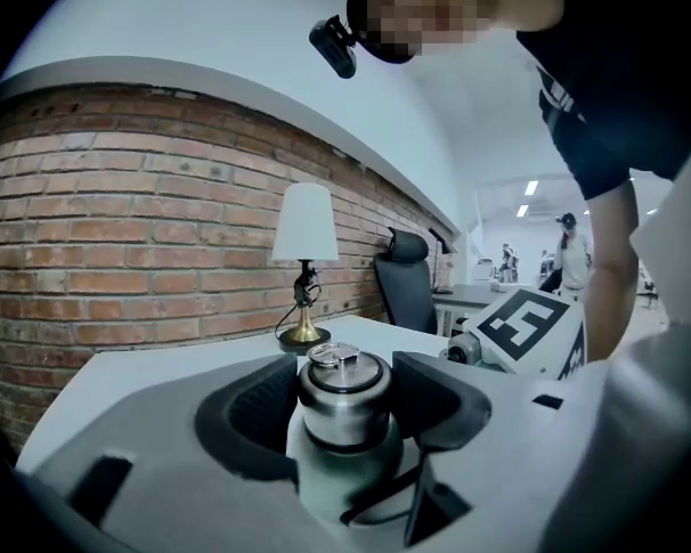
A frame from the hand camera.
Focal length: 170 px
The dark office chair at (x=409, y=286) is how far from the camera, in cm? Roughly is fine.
87 centimetres
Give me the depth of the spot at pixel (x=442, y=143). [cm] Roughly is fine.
156 centimetres
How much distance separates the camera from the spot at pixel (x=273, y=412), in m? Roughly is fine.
0.07 metres
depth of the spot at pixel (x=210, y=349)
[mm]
339 millimetres
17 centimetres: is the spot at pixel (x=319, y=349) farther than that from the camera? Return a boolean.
false
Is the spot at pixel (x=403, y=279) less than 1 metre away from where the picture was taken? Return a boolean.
true
